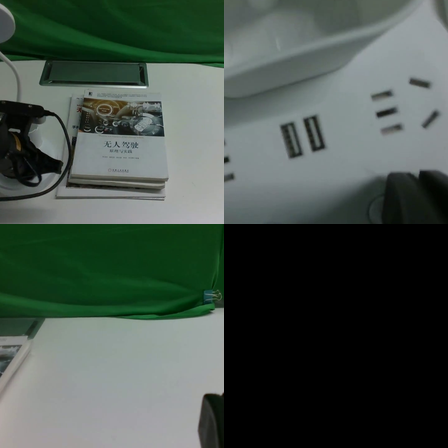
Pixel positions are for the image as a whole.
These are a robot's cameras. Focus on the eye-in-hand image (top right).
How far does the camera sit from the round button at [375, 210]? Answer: About 12.5 centimetres
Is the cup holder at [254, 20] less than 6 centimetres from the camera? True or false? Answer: False
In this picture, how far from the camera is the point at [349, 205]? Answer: About 12.3 centimetres
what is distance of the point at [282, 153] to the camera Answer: About 12.0 centimetres
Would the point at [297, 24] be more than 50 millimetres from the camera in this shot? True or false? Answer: True
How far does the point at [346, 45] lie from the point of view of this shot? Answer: About 7.6 centimetres
